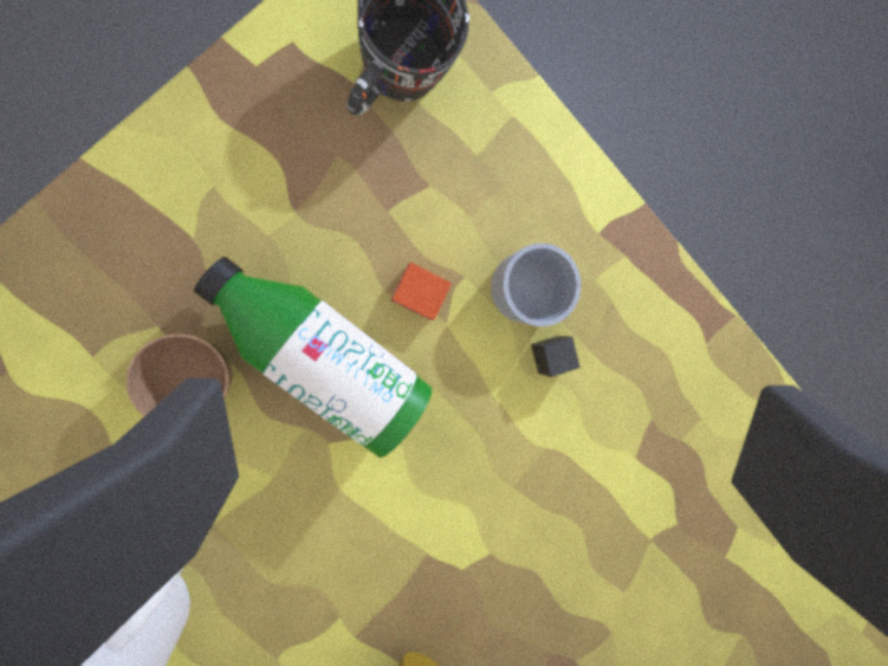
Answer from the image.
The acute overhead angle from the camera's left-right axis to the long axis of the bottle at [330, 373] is 39 deg.
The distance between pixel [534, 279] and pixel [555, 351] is 6.1 centimeters.
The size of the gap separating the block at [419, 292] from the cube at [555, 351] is 8.2 centimeters.
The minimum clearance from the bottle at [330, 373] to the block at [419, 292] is 3.3 centimeters.
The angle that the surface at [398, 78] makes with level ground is 86 deg.
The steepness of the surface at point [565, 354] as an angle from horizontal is 0 deg.
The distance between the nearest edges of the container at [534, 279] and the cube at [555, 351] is 1.5 centimeters.
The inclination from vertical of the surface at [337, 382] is 83 deg.
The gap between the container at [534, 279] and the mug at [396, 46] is 12.8 centimeters.
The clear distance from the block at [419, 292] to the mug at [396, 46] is 10.5 centimeters.
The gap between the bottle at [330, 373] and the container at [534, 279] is 7.9 centimeters.
